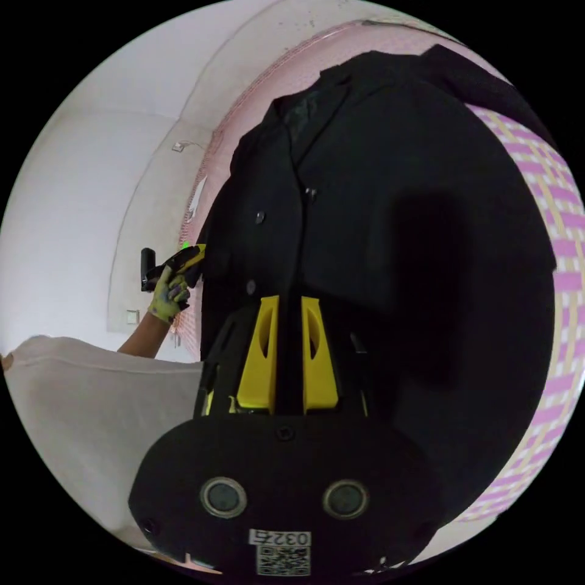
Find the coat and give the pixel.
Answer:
[378, 243]

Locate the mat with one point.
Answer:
(568, 342)

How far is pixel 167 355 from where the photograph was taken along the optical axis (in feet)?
3.639
